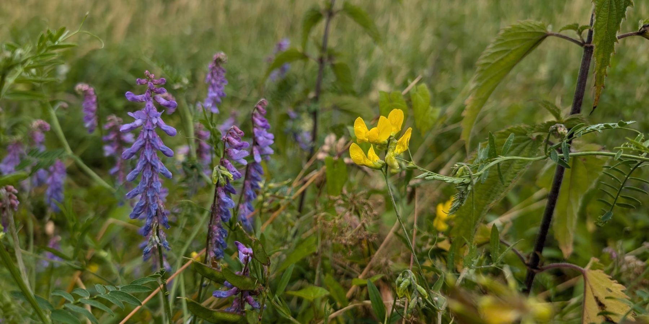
Input: Depth to the dark brown stem at (559,168), please. Answer in cm. Roughly is fine. Format: JSON
Output: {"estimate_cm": 35}
Input: depth from camera for the green stem at (404,228)
Answer in cm. Roughly is fine. Format: JSON
Output: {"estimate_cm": 30}
Input: The serrated green leaf at (499,66) is how far from the camera, in cm? Roughly is fine. Format: JSON
Output: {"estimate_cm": 37}
Input: Which one's nearer, the surface at (520,136) or the surface at (355,264)? Format: JSON
Output: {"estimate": "surface at (520,136)"}
Input: By what amount is the surface at (335,178) deeper than the surface at (604,59), in cm? Roughly is fine. Format: JSON
Output: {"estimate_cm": 10}
Input: distance the dark brown stem at (559,168) and the surface at (520,136)
Answer in cm. Roughly is fine. Format: JSON
Output: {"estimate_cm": 3}
